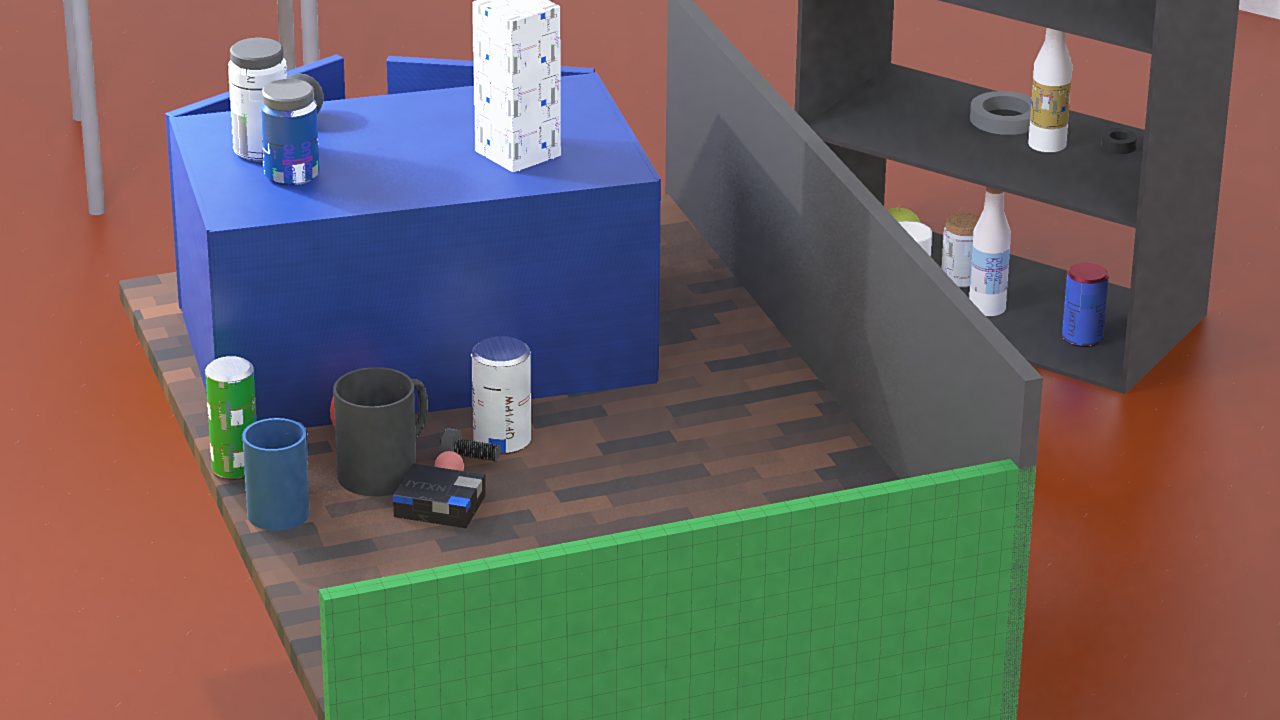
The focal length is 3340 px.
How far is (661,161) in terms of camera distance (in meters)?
5.925

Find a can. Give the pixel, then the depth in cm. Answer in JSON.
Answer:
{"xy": [229, 413], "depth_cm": 370.9}

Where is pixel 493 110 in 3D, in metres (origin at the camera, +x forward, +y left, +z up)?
(3.825, 0.168, 0.285)

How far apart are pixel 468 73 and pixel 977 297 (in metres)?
1.543

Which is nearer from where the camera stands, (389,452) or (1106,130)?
(389,452)

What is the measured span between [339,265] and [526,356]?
234 mm

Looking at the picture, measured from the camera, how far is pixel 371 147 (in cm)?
388.9

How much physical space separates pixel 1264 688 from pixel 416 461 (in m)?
1.370

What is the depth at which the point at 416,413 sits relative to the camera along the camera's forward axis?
3885 millimetres

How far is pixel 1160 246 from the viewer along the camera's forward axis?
517.6 cm

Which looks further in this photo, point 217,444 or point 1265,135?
point 1265,135

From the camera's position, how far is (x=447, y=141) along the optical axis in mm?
3904

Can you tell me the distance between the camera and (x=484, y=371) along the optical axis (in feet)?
12.320

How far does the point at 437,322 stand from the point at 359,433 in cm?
20.5

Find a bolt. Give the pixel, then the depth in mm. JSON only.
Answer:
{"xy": [467, 447], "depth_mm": 3775}

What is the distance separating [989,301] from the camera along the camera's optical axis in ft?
17.755

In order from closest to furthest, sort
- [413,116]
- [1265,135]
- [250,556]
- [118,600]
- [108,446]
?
[250,556] → [413,116] → [118,600] → [108,446] → [1265,135]

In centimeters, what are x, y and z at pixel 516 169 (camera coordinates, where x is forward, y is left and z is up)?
(383.5, 14.2, 21.8)

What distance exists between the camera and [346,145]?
153.27 inches
